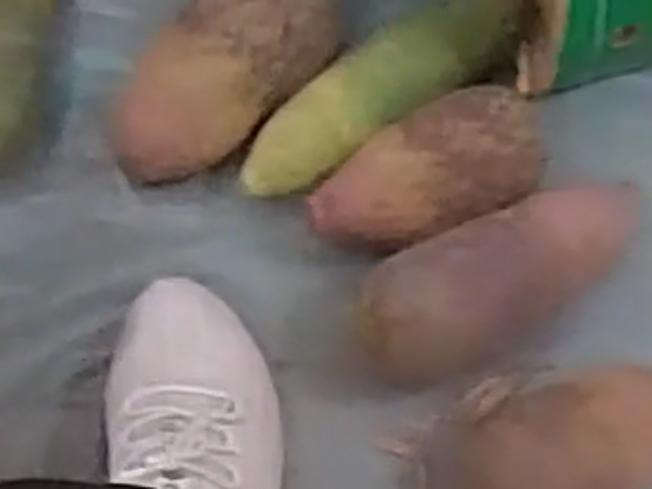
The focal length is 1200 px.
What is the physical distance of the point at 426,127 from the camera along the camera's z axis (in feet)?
2.255

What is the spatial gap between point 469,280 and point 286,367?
130 mm

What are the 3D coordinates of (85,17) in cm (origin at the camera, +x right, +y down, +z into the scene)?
(-16.0, -15.2, 79.1)

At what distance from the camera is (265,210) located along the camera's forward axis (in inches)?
29.24

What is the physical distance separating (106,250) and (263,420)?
0.152 m

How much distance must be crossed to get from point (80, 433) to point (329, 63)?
0.264 meters

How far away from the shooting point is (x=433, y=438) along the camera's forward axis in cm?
68.5

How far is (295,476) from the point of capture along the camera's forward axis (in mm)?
677

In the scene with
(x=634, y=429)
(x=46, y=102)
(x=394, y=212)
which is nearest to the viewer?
(x=634, y=429)

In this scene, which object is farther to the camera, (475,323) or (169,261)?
(169,261)

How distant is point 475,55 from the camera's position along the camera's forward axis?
73.5 cm

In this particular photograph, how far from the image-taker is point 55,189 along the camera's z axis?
2.439 ft

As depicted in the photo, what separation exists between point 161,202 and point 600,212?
10.39 inches

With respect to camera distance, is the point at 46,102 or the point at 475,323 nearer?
the point at 475,323

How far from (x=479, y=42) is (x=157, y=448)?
12.58 inches

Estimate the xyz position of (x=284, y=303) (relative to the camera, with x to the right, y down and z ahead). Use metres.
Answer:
(-0.025, 0.035, 0.712)

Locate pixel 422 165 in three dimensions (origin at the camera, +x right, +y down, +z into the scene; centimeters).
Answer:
(5.4, -4.5, 68.0)

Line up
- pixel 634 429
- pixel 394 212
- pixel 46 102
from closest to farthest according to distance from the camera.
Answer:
pixel 634 429, pixel 394 212, pixel 46 102

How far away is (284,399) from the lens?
0.693m

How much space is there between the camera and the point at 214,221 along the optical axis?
0.739 meters

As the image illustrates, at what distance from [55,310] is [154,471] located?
0.171 m

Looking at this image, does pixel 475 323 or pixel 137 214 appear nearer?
pixel 475 323

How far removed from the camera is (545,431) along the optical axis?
629 mm
